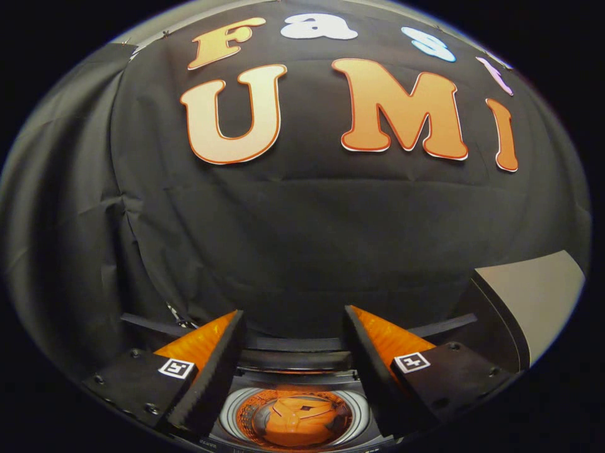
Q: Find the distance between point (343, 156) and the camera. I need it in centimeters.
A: Somewhere near 46.6 centimeters.
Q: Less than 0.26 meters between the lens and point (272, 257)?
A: no
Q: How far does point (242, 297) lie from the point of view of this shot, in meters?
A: Approximately 0.661 meters.
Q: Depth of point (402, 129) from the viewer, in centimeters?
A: About 41.6 centimeters.
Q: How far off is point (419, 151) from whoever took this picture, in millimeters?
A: Estimated at 433 millimeters.
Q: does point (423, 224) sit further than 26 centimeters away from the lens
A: yes
